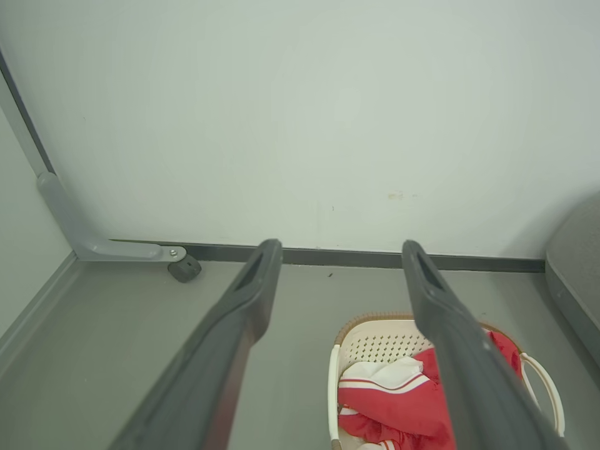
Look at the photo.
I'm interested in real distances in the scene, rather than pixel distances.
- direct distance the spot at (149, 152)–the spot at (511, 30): 636 mm
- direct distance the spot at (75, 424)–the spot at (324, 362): 401 mm
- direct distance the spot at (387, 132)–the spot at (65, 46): 519 mm
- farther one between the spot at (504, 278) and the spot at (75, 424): The spot at (504, 278)
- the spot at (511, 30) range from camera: 421 mm
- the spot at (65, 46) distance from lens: 486 mm
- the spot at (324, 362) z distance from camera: 549 mm
